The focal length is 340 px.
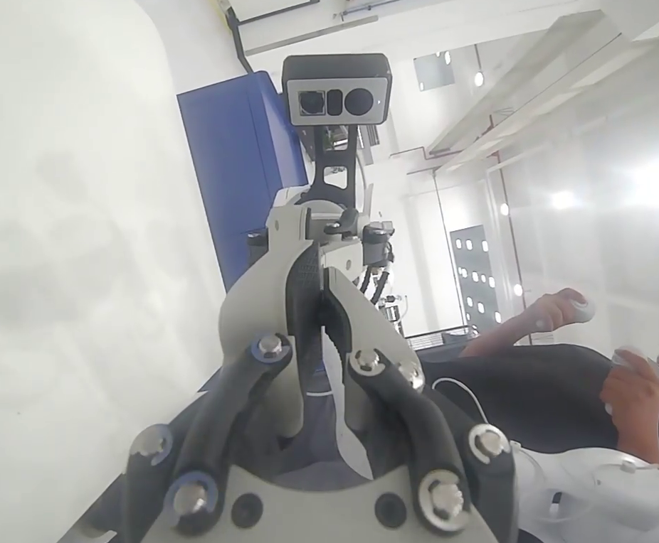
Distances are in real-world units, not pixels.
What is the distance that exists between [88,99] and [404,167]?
721.0cm

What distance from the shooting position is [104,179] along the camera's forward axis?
372 millimetres

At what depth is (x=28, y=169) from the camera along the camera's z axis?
27.3cm

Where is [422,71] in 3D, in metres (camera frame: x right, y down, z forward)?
(1.754, -3.781, 6.384)

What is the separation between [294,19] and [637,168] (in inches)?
178.45

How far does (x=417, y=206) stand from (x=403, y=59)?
3.178 m

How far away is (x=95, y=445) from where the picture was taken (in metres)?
0.282

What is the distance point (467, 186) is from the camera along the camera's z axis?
7092mm

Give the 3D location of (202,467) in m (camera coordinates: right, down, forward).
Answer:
(-0.025, 0.038, 0.064)

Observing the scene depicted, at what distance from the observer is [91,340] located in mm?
305

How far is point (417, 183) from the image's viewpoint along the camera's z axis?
706.5cm

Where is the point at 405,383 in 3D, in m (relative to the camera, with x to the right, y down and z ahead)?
(0.019, 0.027, 0.083)

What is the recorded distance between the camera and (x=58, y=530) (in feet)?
0.758

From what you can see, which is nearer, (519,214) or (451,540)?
(451,540)

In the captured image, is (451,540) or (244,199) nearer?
(451,540)

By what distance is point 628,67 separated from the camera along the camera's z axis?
4.026 m

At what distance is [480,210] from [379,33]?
4.291 m

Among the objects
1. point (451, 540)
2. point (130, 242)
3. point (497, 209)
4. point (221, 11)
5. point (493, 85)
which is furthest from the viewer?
point (497, 209)

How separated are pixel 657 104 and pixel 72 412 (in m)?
5.680

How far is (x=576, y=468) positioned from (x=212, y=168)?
738 mm

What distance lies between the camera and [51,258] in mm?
280

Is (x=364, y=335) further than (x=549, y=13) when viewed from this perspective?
No

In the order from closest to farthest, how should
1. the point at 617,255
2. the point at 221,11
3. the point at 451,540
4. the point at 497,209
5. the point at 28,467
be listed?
the point at 451,540, the point at 28,467, the point at 221,11, the point at 617,255, the point at 497,209
